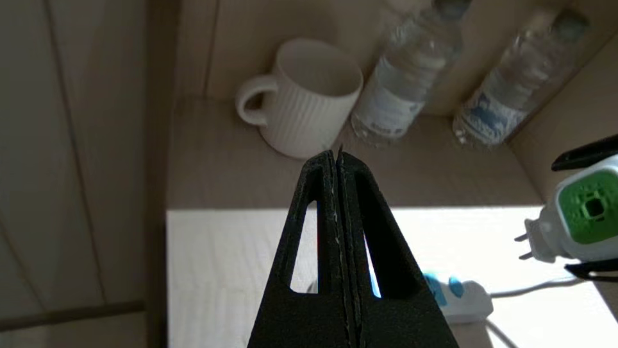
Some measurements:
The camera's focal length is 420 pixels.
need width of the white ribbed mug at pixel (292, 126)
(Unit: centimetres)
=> 12.4 cm
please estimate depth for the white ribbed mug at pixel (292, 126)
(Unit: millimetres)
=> 423 mm
